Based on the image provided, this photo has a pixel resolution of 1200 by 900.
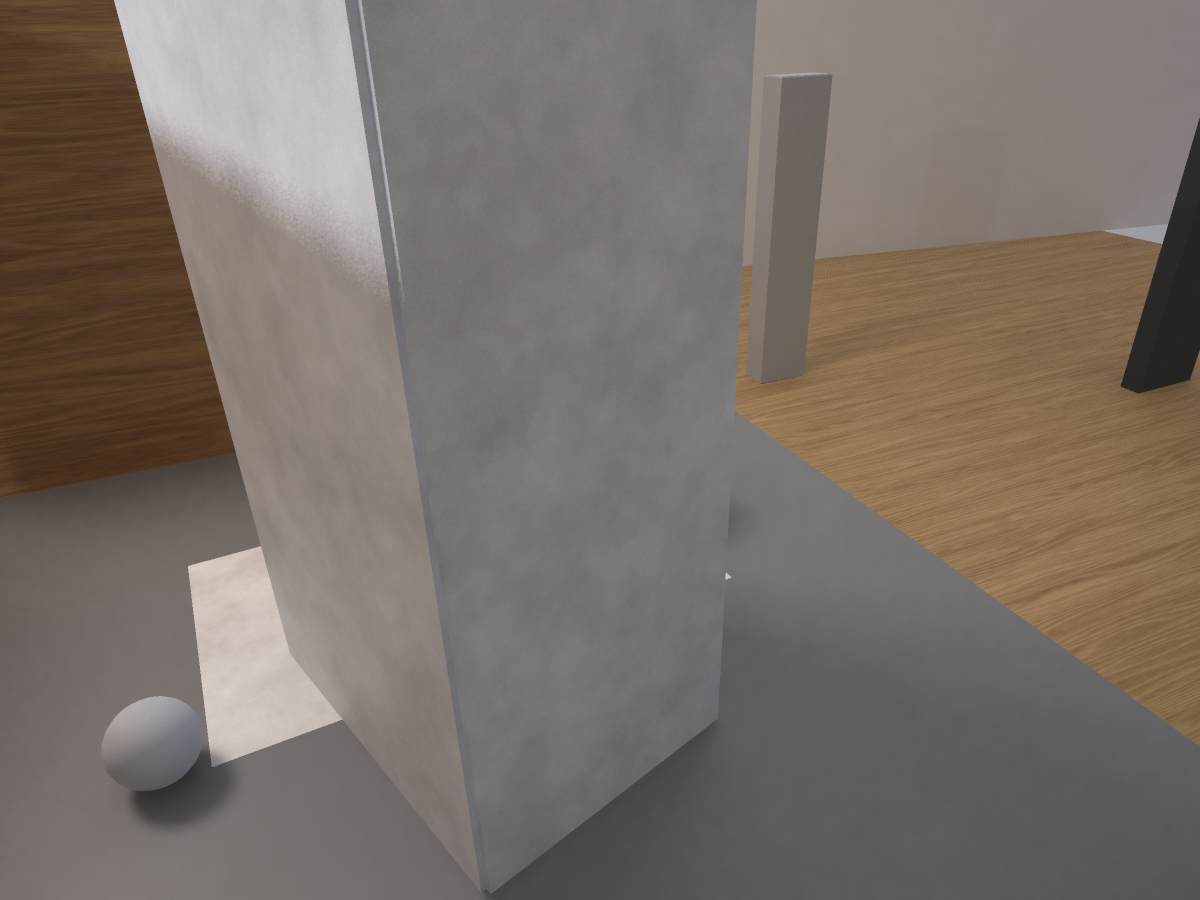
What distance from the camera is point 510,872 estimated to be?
45.7cm

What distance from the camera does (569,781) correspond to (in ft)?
1.527

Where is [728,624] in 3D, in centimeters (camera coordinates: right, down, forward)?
(10.2, 13.9, 64.7)

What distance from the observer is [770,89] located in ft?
8.267

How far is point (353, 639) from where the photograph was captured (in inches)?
18.87

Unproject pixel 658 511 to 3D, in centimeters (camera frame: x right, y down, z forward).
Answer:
(3.1, 3.3, 43.5)

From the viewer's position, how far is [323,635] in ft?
1.741

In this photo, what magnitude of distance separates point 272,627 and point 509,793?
0.316 m

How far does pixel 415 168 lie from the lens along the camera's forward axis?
0.278 metres

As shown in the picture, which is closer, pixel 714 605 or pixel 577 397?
pixel 577 397

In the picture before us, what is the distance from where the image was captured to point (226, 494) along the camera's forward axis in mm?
851

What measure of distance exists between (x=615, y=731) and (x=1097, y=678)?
36.3 centimetres

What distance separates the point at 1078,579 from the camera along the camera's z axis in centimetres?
188.4

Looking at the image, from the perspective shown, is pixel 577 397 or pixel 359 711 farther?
pixel 359 711

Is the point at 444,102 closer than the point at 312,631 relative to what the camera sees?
Yes

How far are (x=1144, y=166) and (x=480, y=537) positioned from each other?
5588mm

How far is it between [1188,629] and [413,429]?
1.967 metres

